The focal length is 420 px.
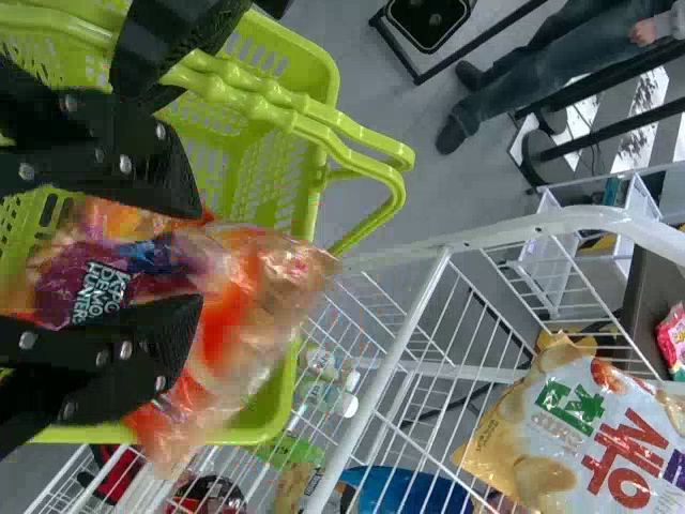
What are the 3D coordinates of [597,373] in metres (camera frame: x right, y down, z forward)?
(0.234, 0.111, 0.391)

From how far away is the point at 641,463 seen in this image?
0.34 m

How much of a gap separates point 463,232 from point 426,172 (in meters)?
1.41

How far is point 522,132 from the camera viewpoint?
7.076 ft

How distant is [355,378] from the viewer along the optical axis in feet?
2.69

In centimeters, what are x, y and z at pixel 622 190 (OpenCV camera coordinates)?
(128.4, -30.2, 195.2)

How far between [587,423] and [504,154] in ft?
6.22

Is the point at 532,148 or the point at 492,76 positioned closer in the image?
the point at 492,76

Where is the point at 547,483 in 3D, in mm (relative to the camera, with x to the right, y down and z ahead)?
(170, 195, 354)

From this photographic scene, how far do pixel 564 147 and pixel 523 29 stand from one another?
28.56 inches

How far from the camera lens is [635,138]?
9.329 ft

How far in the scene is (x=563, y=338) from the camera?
1.440ft

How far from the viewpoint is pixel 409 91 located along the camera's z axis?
1.78 m

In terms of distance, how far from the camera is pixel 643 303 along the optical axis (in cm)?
106.1

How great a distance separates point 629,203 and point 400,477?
1.85 meters

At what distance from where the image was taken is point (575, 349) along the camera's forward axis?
415mm

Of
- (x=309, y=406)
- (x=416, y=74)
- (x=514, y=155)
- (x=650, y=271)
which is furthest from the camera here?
(x=514, y=155)

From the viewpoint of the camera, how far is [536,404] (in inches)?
15.55

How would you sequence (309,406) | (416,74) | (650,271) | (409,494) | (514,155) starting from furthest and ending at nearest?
1. (514,155)
2. (416,74)
3. (650,271)
4. (309,406)
5. (409,494)

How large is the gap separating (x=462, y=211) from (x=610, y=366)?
1505mm

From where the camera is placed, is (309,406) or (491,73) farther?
(491,73)

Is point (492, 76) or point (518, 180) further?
point (518, 180)

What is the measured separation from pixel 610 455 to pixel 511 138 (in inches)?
78.81
